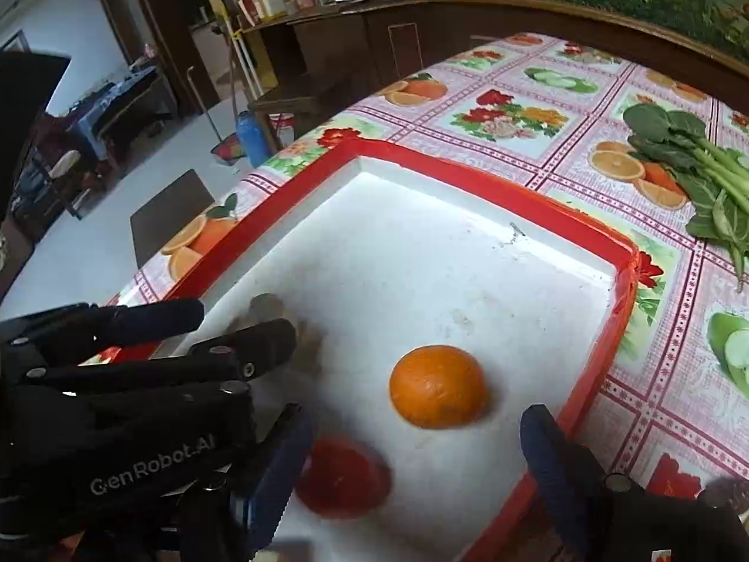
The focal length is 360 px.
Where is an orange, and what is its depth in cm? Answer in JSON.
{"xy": [436, 385], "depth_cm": 12.2}
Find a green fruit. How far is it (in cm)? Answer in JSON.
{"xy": [723, 324], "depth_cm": 14.6}
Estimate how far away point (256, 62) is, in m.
1.469
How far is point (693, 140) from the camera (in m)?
0.213
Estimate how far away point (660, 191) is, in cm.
20.7
